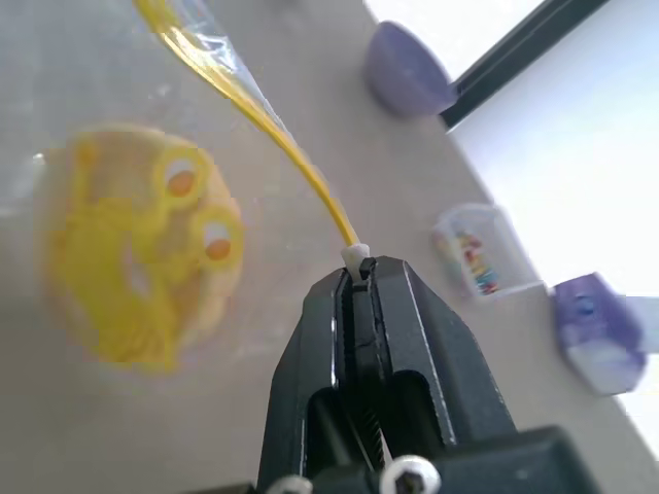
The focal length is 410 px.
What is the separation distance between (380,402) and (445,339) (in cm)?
1.4

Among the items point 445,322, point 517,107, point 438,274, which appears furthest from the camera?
point 517,107

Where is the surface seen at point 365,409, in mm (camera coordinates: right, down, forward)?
(6, 26, 65)

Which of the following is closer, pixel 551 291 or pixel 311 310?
pixel 311 310

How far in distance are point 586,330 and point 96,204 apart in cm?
49.7

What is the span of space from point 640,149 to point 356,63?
0.478 metres

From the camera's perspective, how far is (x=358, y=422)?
63mm

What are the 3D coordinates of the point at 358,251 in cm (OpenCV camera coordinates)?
(0.8, 0.1, 9.3)

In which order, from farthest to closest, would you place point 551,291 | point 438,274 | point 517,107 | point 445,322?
1. point 517,107
2. point 551,291
3. point 438,274
4. point 445,322

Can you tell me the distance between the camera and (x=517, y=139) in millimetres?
742

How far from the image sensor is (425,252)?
37.2 centimetres

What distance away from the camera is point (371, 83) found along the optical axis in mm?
481

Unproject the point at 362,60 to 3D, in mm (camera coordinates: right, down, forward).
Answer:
(47, -229, 499)

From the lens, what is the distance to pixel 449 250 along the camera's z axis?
1.273 ft

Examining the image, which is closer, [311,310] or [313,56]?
[311,310]

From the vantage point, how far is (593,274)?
50.8 centimetres

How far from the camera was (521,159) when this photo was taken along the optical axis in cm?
74.1

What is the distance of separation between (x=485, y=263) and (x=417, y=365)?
1.264 ft

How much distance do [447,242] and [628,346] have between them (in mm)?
242

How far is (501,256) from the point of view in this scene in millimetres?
429

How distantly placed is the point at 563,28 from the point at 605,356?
21.34 inches

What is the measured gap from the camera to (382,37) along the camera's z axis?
18.48 inches
